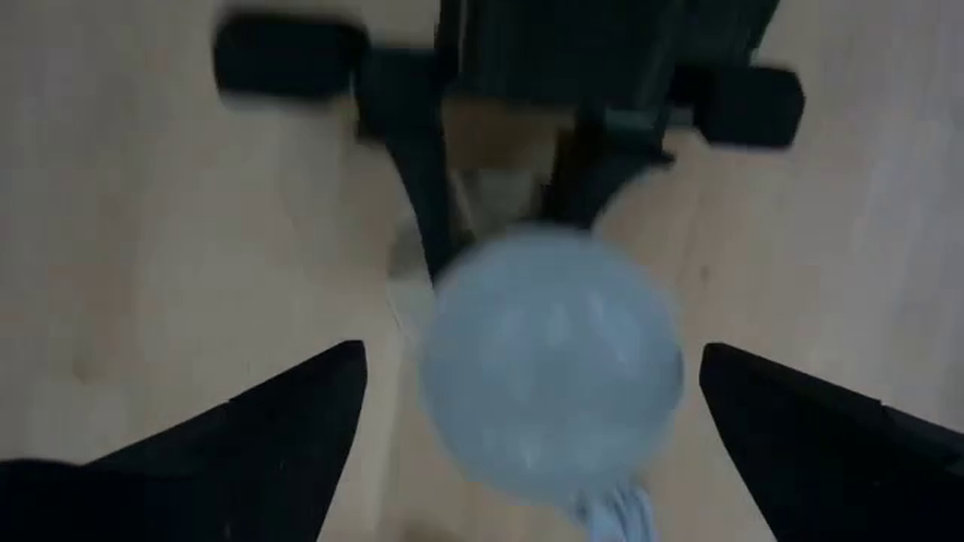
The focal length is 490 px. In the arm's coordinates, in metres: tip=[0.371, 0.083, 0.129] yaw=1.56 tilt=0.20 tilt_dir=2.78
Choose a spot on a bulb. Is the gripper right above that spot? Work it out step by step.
Bulb: at (550, 375)
Where the gripper would land: (531, 355)
Error right in the picture ≈ 0.004 m
Error up in the picture ≈ -0.005 m
Picture right, in the arm's axes = (cos(yaw), sin(yaw)) = (cos(1.56), sin(1.56)) = (0.011, 1.000)
Picture up, in the arm's axes = (-sin(yaw), cos(yaw)) = (-1.000, 0.011)
Move = error right · picture right + error up · picture up = 0.004 · (0.011, 1.000) + (-0.005) · (-1.000, 0.011) = (0.005, 0.004) m
Target = tip + move = (0.371, 0.083) + (0.005, 0.004) = (0.376, 0.087) m
Distance to move = √(0.005² + 0.004²) = 0.006 m
Lined up (within 0.02 m)? 0.006 < 0.02, so yes
